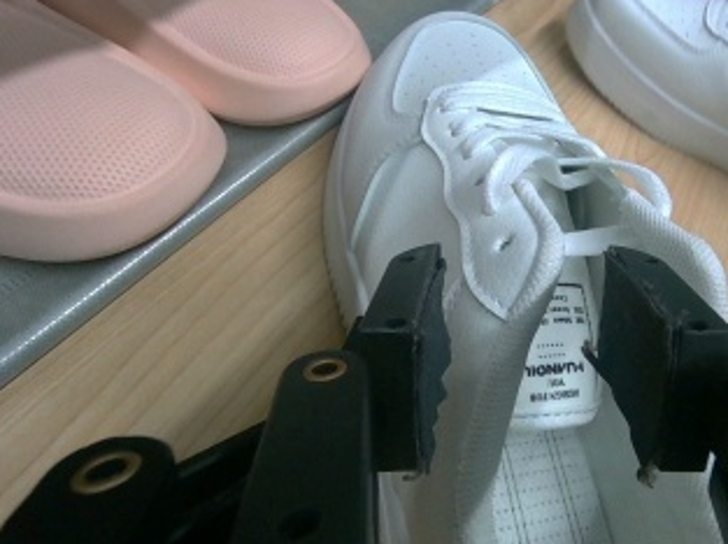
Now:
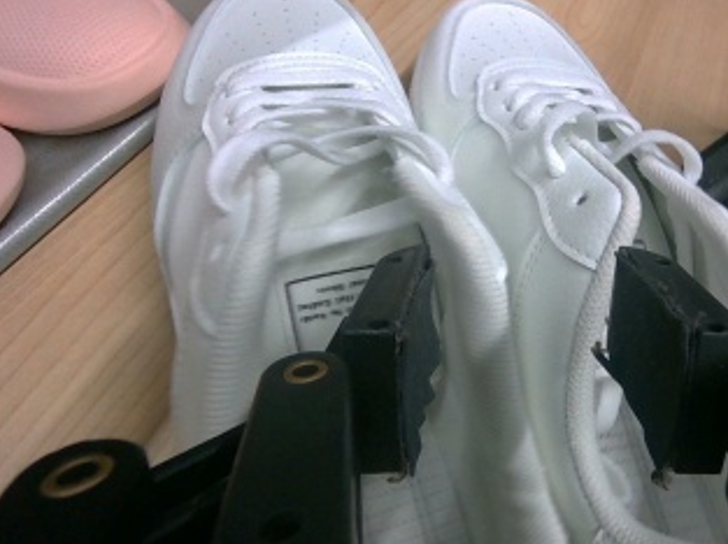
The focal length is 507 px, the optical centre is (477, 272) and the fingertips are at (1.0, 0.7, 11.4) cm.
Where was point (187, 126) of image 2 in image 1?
[398, 132]
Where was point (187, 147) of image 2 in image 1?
[400, 151]
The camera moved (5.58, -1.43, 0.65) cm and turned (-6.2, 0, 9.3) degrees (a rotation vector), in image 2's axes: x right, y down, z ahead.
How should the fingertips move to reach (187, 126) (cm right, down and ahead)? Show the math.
In image 1: (398, 132)
Lens distortion: small
With the camera's turn undone = (398, 132) rotated by (6.2, 0, -9.3) degrees = (368, 87)
Parallax in x = 368 - 187 = 181 px
Pixels from centre = 368 - 477 = -109 px
Depth = (focal length · move right - pixels from centre · move ahead) / parallax = (507 · 5.58 - (-109) · 0.65) / 181 = (2829.06 - (-70.85)) / 181 = 2899.91 / 181 = 16.0 cm
Right of the camera = (x - centre x) · depth / focal length = (187 - 477) · 16.0 / 507 = -9.2 cm
Down from the camera = (y - centre y) · depth / focal length = (126 - 272) · 16.0 / 507 = -4.6 cm
Offset = (right, down, depth) - fingertips = (-9.2, -4.6, 16.0) - (1.0, 0.7, 11.4) = (-10.2, -5.3, 4.6) cm
Between the fingers? no
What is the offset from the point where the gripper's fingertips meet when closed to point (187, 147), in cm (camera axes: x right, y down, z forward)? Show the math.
In image 1: (400, 151)
Lens distortion: small
With the camera's turn undone = (400, 151) rotated by (6.2, 0, -9.3) degrees = (374, 106)
Parallax in x = 374 - 187 = 187 px
Pixels from centre = 374 - 477 = -103 px
Depth = (focal length · move right - pixels from centre · move ahead) / parallax = (507 · 5.58 - (-103) · 0.65) / 187 = (2829.06 - (-66.95)) / 187 = 2896.01 / 187 = 15.5 cm
Right of the camera = (x - centre x) · depth / focal length = (187 - 477) · 15.5 / 507 = -8.9 cm
Down from the camera = (y - centre y) · depth / focal length = (147 - 272) · 15.5 / 507 = -3.8 cm
Offset = (right, down, depth) - fingertips = (-8.9, -3.8, 15.5) - (1.0, 0.7, 11.4) = (-9.9, -4.5, 4.1) cm
Between the fingers? no
